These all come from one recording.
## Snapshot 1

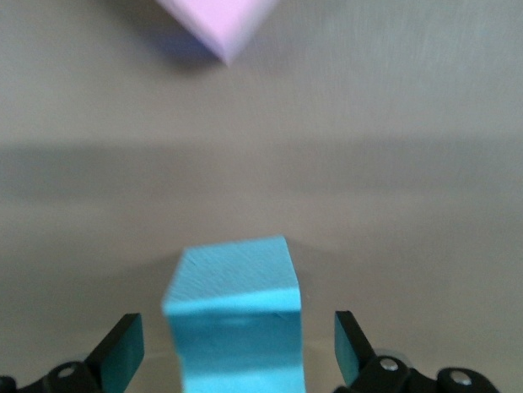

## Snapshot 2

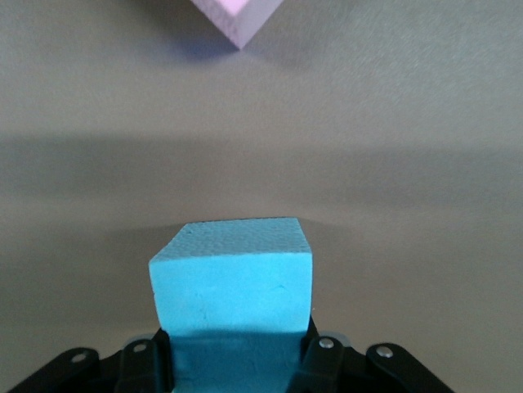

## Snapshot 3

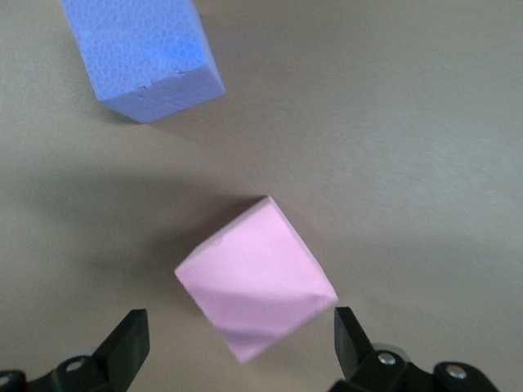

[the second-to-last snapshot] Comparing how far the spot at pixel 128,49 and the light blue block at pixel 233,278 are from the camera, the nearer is the light blue block at pixel 233,278.
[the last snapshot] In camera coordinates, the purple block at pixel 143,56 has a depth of 15 cm.
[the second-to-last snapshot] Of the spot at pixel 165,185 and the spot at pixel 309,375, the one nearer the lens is the spot at pixel 309,375.
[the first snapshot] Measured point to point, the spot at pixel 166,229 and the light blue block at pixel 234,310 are 7 cm apart.
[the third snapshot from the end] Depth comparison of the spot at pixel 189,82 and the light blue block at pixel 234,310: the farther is the spot at pixel 189,82.
